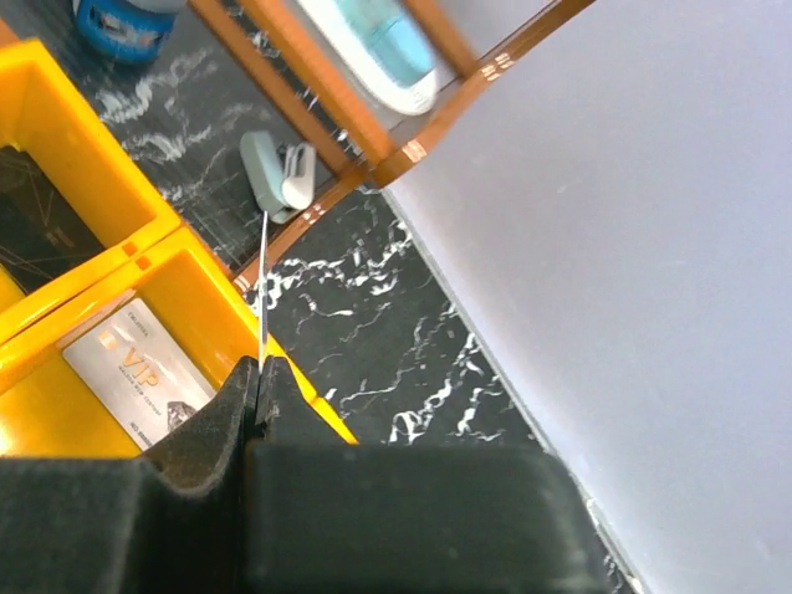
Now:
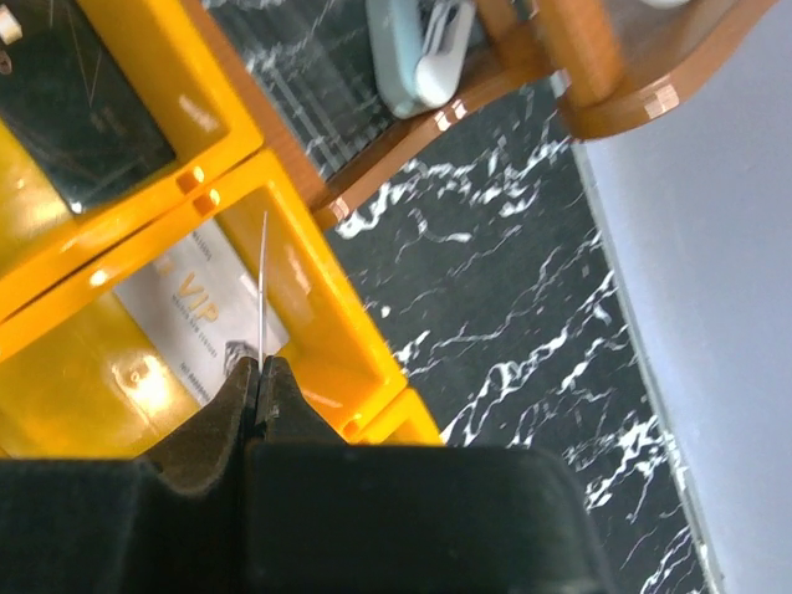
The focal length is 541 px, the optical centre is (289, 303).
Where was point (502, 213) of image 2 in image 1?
[373, 292]
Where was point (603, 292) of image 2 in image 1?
[470, 350]
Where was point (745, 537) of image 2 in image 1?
[658, 553]
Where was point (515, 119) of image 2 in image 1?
[366, 227]
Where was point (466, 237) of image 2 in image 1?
[349, 312]
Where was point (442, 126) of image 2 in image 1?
[308, 221]
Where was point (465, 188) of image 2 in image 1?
[340, 276]
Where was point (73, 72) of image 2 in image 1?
[32, 205]
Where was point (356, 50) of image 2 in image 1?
[237, 186]
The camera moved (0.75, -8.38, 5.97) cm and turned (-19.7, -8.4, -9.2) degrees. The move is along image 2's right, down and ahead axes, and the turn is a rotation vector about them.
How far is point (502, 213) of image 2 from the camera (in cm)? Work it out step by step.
In image 1: (373, 292)
Lens distortion: small
With the camera's turn undone = (373, 292) rotated by (19.7, 8.4, 9.2) degrees = (483, 116)
Parallax in y = 116 − 213 = -97 px
Pixels from centre = 116 − 303 = -187 px
Depth = (focal length × move down − pixels from centre × move ahead) ÷ parallax = (541 × (-8.38) − (-187) × 5.97) ÷ (-97) = (-4533.58 − (-1116.39)) ÷ (-97) = -3417.19 ÷ (-97) = 35.2 cm
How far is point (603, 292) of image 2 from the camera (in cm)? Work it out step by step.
In image 1: (470, 350)
Lens distortion: small
With the camera's turn undone = (470, 350) rotated by (19.7, 8.4, 9.2) degrees = (574, 197)
Parallax in y = 197 − 292 = -95 px
Pixels from centre = 197 − 303 = -106 px
Depth = (focal length × move down − pixels from centre × move ahead) ÷ parallax = (541 × (-8.38) − (-106) × 5.97) ÷ (-95) = (-4533.58 − (-632.82)) ÷ (-95) = -3900.76 ÷ (-95) = 41.1 cm
